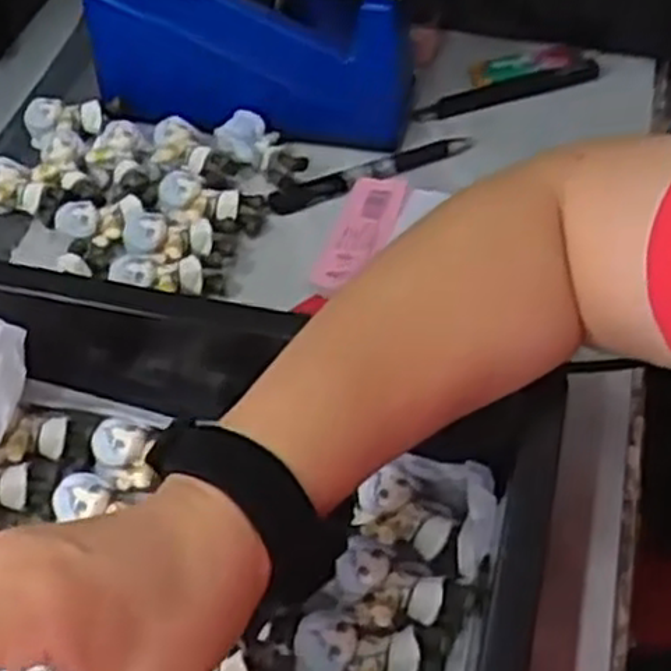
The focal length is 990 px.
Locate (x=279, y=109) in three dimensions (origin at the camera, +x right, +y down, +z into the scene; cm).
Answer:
(-3.3, -13.5, 59.1)

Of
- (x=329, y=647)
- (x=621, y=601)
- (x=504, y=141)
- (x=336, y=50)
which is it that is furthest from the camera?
(x=504, y=141)

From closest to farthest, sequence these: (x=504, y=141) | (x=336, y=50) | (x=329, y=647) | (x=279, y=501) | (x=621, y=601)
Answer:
(x=279, y=501) → (x=329, y=647) → (x=621, y=601) → (x=336, y=50) → (x=504, y=141)

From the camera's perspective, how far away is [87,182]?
579 mm

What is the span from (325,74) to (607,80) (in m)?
0.177

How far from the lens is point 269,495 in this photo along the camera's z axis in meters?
0.322

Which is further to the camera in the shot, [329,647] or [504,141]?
[504,141]

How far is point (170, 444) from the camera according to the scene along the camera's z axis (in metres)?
0.333

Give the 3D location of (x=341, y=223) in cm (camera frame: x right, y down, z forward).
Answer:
(0.3, -6.3, 56.3)

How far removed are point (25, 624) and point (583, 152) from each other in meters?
0.255

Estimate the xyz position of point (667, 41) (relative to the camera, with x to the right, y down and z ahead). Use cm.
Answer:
(21.5, -19.1, 65.0)

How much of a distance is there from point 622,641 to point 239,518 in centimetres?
20.9

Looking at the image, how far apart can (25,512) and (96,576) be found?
0.214 meters

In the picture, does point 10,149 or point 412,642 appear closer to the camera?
point 412,642

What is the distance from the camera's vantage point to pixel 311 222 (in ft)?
1.892

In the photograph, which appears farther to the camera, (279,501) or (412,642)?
(412,642)

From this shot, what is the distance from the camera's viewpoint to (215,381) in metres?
0.479

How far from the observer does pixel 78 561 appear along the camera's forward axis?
261 mm

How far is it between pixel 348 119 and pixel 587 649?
0.323 metres

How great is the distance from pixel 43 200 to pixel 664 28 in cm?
40.5

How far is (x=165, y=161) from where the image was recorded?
592 millimetres

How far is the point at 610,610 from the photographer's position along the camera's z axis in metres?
0.432

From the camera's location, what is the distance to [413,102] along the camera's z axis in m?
0.607
